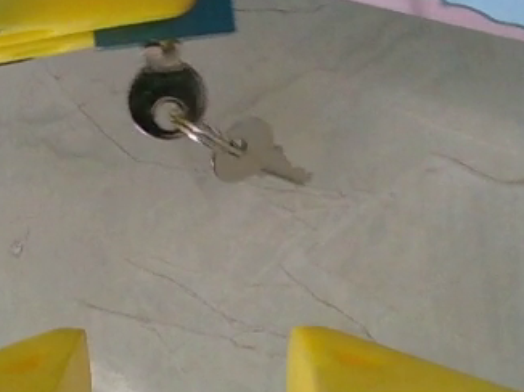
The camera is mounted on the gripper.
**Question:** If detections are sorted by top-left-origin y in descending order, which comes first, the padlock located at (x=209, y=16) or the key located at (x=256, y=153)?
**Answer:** the key

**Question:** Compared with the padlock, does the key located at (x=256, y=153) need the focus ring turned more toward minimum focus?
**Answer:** no

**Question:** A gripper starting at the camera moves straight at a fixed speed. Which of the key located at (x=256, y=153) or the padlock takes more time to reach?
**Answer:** the key

